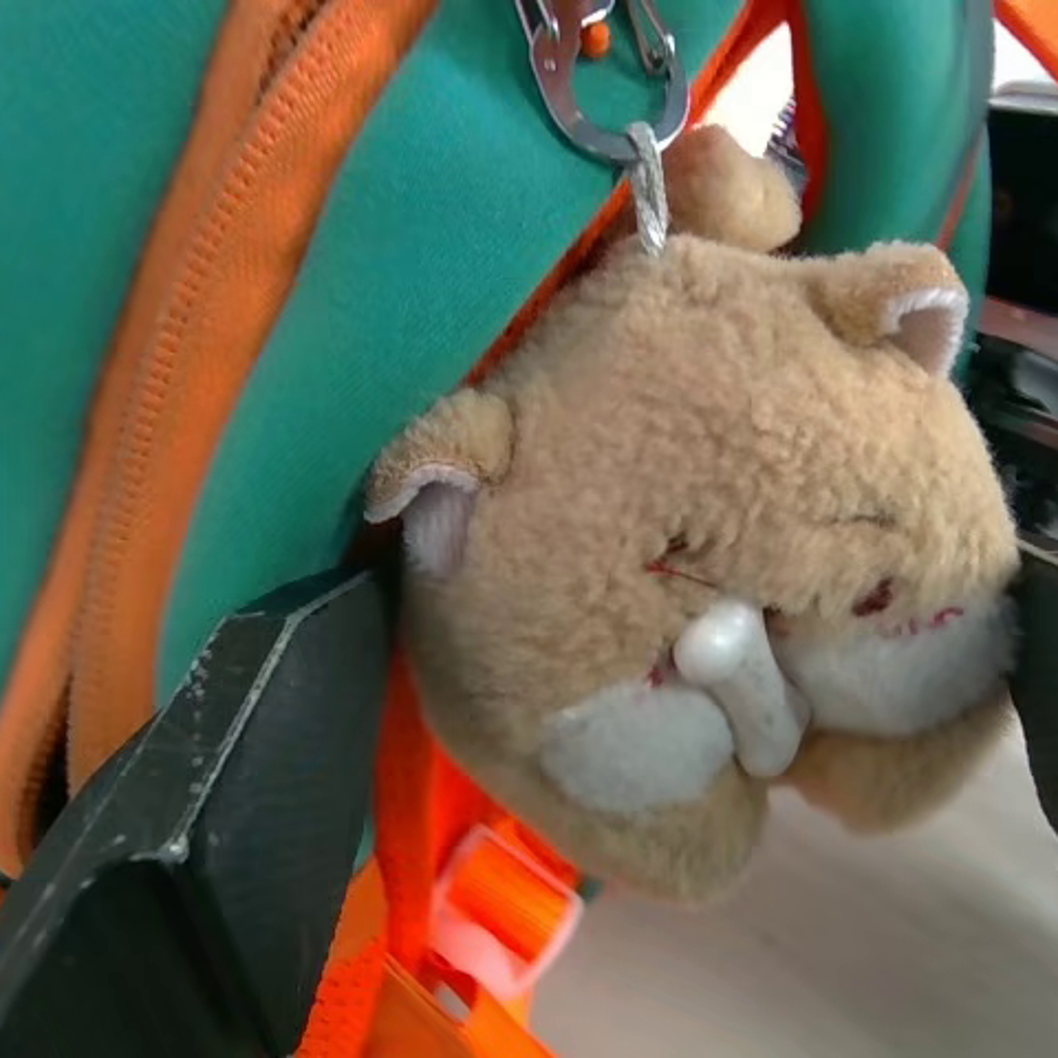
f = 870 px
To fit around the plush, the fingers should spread 7.5 cm.
